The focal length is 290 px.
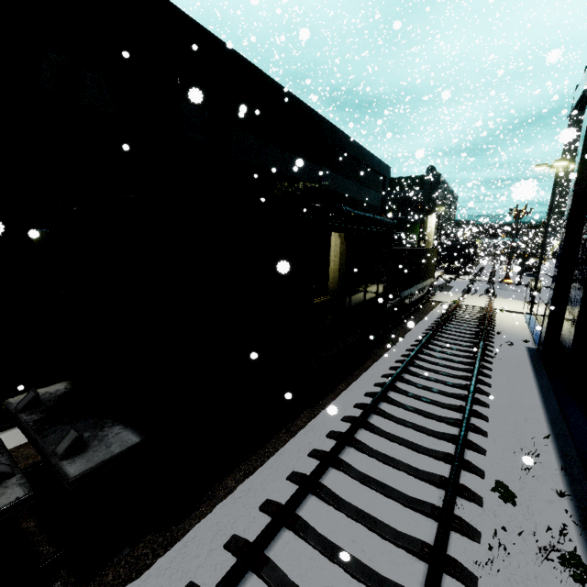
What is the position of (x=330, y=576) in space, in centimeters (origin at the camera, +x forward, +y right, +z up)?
(391, 49, -377)

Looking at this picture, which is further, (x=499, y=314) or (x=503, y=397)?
(x=499, y=314)

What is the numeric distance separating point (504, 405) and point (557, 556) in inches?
182

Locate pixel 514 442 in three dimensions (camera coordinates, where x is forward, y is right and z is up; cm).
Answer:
(688, 517, -349)

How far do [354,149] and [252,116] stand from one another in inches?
380

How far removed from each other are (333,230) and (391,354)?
6.70 metres

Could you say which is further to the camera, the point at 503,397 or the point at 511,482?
the point at 503,397

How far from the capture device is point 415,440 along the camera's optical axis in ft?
22.0

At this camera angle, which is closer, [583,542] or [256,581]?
[256,581]

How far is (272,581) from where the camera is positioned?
3.76m

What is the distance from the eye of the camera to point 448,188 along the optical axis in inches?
2115

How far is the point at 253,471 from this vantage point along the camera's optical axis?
5.76 m

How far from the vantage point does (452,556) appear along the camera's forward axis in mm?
4203

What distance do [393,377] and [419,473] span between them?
367 centimetres

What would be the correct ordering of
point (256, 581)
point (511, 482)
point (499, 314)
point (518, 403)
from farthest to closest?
point (499, 314) → point (518, 403) → point (511, 482) → point (256, 581)

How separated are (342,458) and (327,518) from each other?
1413mm

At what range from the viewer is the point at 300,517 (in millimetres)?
4594

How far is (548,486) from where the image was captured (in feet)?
18.7

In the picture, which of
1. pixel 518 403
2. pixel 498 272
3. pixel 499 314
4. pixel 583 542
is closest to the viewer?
pixel 583 542

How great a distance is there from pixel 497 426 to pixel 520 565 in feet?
12.3

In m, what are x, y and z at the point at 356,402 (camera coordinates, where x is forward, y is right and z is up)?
(8.27, 1.77, -3.06)

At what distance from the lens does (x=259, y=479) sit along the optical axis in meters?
5.55

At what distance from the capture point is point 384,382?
356 inches
